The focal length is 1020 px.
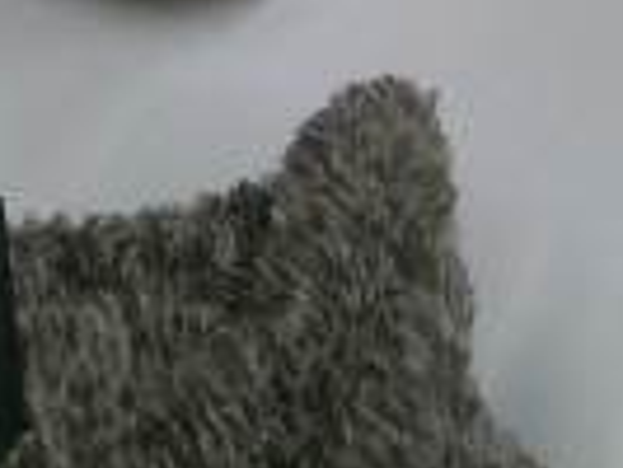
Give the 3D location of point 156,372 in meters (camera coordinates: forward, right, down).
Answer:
(0.135, -0.020, 0.018)

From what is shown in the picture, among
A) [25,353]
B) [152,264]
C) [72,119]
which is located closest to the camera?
[25,353]

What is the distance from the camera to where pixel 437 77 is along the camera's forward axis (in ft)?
0.671

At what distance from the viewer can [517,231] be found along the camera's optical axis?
0.187 meters

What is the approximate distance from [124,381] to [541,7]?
0.443ft

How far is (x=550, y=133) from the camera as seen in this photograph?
0.655ft

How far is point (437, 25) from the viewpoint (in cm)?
21.2

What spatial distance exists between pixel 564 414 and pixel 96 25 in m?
0.117

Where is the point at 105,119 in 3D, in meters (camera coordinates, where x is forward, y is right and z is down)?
(0.192, -0.039, -0.022)

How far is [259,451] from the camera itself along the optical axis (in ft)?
0.375

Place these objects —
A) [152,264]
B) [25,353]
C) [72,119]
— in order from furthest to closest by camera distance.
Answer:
[72,119] > [152,264] > [25,353]

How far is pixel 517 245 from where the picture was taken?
7.29 inches

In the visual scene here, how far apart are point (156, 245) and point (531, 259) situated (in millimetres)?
68

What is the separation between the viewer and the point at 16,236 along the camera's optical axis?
0.515 ft

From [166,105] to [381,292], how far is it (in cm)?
8.0

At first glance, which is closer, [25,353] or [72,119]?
[25,353]

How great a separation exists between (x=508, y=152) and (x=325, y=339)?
87mm

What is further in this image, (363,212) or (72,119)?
(72,119)

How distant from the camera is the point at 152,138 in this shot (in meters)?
0.191

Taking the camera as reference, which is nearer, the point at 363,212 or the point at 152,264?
the point at 363,212

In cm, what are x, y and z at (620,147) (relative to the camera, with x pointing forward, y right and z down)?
(19.9, 6.1, -1.7)

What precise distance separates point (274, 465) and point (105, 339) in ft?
0.113

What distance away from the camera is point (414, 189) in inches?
5.70
